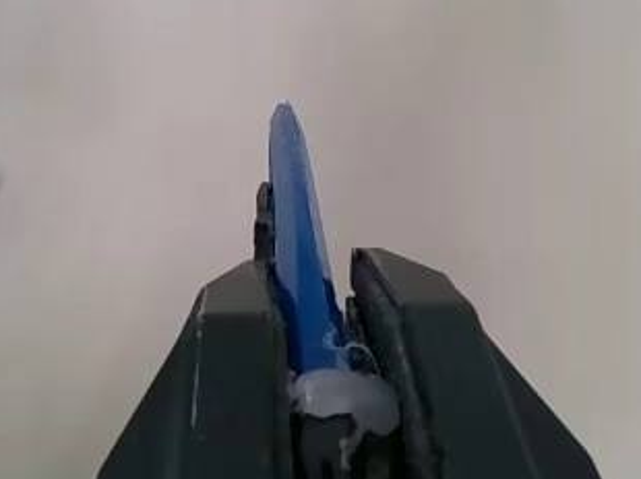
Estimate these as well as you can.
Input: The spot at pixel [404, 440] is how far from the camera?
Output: 6.8 cm
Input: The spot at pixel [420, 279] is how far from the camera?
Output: 8.5 cm
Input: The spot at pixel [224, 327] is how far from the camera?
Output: 7.5 cm
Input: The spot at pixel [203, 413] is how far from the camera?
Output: 6.5 cm
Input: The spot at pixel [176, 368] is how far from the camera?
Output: 7.1 cm
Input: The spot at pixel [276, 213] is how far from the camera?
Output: 10.2 cm
